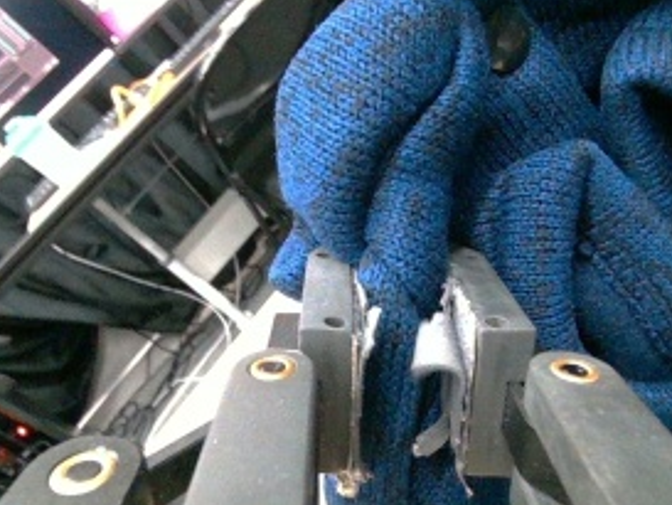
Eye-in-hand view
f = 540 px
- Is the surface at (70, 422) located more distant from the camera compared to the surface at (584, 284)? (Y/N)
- Y
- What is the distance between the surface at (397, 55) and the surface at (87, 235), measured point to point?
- 193.6 centimetres
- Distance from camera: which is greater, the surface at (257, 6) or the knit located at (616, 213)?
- the surface at (257, 6)
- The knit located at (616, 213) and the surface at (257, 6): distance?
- 103.0 centimetres
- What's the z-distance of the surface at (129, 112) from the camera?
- 123.7 centimetres
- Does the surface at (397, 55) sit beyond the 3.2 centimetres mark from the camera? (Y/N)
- Y
